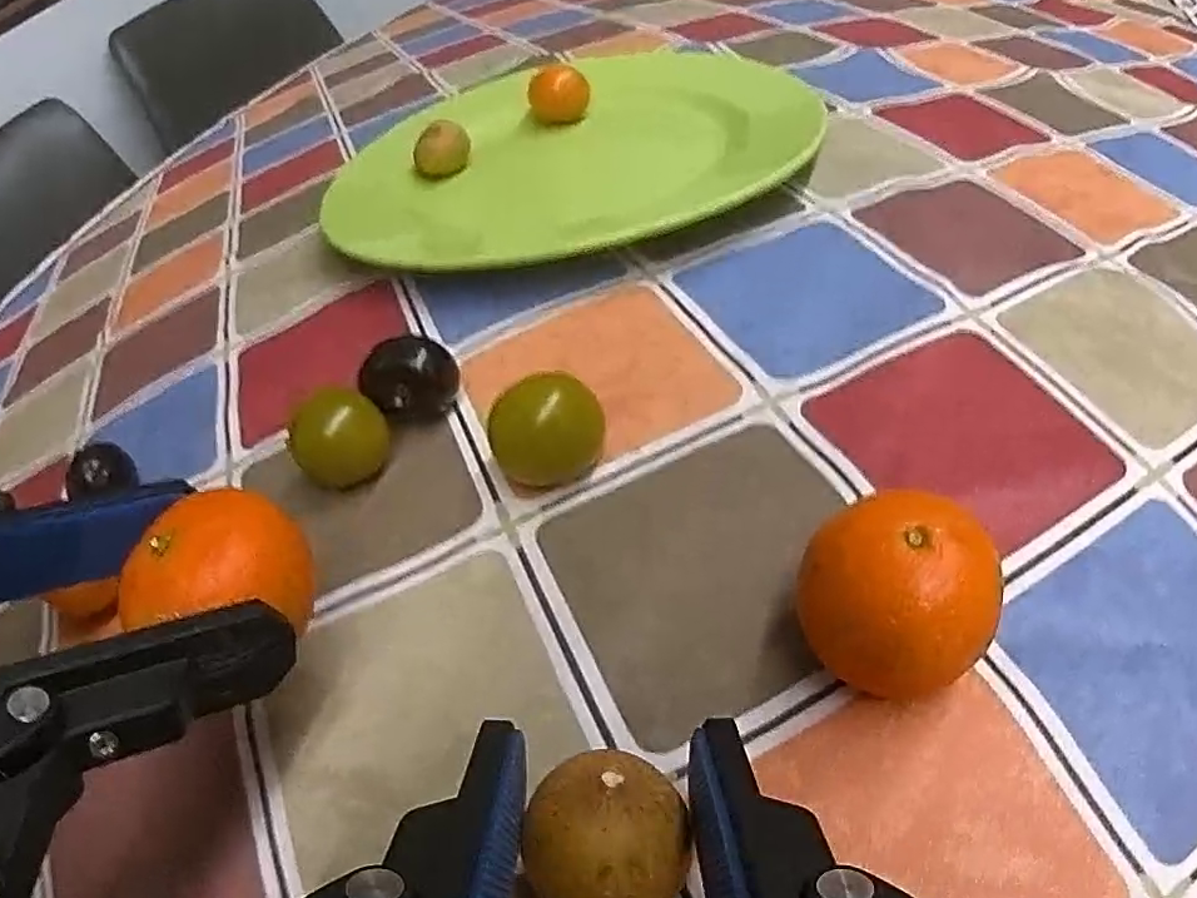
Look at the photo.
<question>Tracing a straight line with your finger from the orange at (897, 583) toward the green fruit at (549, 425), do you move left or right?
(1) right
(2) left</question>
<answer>2</answer>
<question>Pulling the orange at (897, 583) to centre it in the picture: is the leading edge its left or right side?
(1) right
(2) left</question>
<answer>2</answer>
